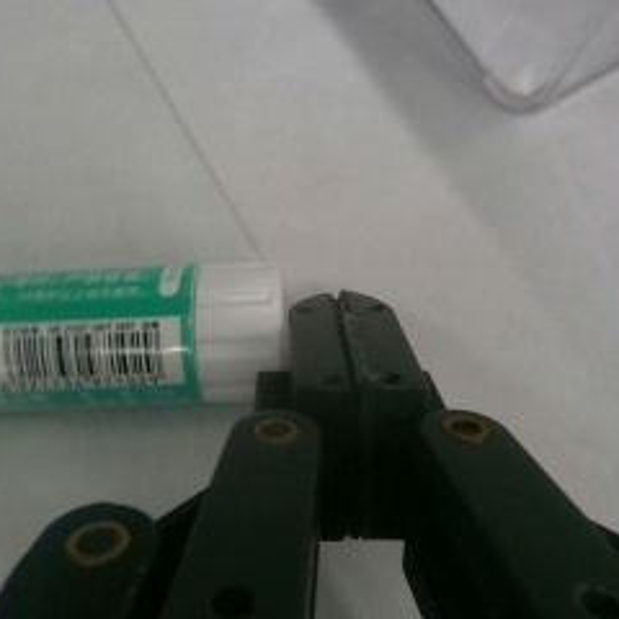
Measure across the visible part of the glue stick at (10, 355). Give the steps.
Actual span ~ 2.6 cm
Edge pixels: (7, 273), (13, 410)
Span in pixels = sqrt((13 - 7)**2 + (410 - 273)**2) = 137 px
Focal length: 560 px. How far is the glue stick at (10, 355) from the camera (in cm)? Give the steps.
Depth = focal length * actual span / span in pixels = 560 * 2.6 / 137 = 10.6 cm
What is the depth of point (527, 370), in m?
0.112
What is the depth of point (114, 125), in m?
0.127
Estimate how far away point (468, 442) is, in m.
0.068
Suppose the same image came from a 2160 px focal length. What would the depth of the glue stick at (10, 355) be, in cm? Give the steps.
Depth = focal length * actual span / span in pixels = 2160 * 2.6 / 137 = 41.0 cm
